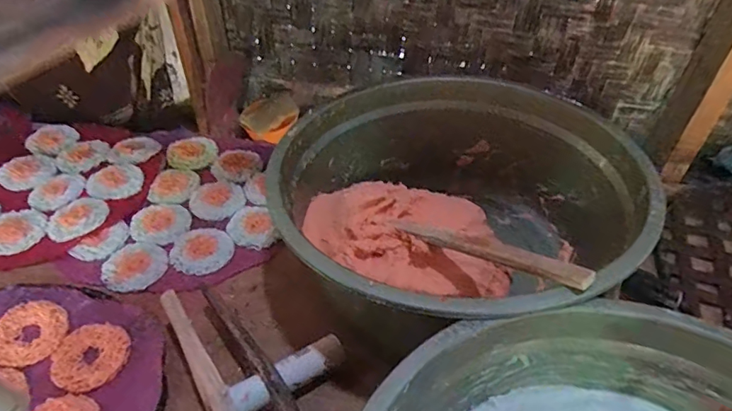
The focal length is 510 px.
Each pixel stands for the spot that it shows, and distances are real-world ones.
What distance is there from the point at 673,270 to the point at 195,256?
63.1 cm

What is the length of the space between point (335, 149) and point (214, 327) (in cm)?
27.7

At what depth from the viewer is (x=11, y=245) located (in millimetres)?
678

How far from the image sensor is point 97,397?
53.0 centimetres

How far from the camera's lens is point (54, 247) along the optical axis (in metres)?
0.686

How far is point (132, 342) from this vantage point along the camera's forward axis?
22.48 inches

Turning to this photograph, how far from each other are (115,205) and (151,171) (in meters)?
0.088

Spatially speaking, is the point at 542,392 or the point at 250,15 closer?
the point at 542,392

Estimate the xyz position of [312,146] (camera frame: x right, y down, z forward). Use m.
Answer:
(-0.069, -0.076, 0.656)

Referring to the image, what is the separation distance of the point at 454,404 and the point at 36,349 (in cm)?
46.1

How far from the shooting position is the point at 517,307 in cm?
42.8

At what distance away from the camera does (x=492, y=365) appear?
439 mm

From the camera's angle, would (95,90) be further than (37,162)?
Yes

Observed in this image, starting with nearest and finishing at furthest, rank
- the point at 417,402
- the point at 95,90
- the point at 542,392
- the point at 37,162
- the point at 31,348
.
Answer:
the point at 417,402 → the point at 542,392 → the point at 31,348 → the point at 37,162 → the point at 95,90

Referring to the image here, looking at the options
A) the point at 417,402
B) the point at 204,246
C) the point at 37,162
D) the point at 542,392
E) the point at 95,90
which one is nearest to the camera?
the point at 417,402

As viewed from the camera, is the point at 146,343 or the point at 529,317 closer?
the point at 529,317

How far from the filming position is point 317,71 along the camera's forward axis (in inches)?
39.27

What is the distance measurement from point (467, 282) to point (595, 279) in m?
0.148

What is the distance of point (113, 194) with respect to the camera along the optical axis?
75.1 centimetres

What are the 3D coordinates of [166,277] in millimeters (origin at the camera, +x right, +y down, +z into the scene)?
(-258, 93, 658)

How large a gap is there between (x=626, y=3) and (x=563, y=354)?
2.072ft

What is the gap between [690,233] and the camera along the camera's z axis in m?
0.724

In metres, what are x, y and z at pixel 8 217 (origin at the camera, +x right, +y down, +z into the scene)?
(-0.503, 0.017, 0.714)
